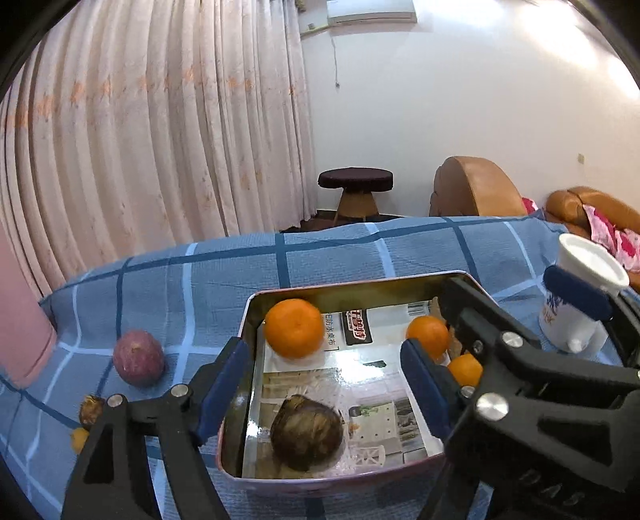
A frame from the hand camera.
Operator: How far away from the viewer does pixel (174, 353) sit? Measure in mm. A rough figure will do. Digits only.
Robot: 195
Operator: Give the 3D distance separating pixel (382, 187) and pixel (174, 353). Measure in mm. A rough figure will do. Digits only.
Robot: 1922
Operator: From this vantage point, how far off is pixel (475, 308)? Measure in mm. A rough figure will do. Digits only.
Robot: 78
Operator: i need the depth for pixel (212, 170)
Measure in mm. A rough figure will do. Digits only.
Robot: 1186
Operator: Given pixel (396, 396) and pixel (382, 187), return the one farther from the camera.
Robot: pixel (382, 187)
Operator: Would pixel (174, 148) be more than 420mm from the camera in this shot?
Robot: yes
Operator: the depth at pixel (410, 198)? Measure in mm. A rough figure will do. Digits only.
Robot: 2290
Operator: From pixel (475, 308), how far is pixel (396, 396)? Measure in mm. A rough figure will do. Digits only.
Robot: 109
